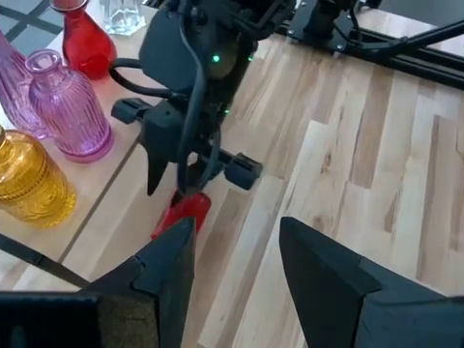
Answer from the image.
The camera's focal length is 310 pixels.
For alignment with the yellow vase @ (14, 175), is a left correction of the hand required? Yes.
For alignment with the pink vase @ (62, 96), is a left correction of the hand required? Yes.
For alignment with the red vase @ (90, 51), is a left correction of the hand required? Yes.
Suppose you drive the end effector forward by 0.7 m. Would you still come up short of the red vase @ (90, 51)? No.
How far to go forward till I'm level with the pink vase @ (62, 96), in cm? 21.2
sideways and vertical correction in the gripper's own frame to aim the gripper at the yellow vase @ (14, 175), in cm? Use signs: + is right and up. (-17.2, -3.0)
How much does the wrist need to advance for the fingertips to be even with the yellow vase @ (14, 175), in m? 0.141
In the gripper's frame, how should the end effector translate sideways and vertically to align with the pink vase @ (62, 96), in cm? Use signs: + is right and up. (-15.7, 2.6)
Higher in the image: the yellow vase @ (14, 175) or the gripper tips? The yellow vase @ (14, 175).
